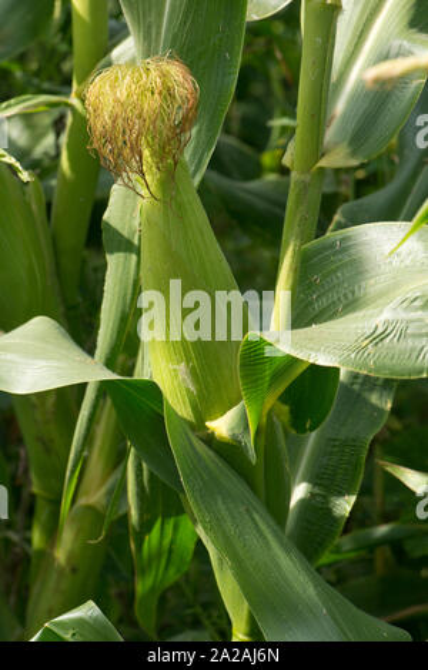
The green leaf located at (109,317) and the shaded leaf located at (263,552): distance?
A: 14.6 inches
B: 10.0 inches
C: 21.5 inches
B
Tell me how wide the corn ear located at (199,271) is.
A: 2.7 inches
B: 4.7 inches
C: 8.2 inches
A
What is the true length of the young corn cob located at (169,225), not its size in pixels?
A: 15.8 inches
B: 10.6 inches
B
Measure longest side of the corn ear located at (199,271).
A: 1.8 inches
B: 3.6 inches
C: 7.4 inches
C
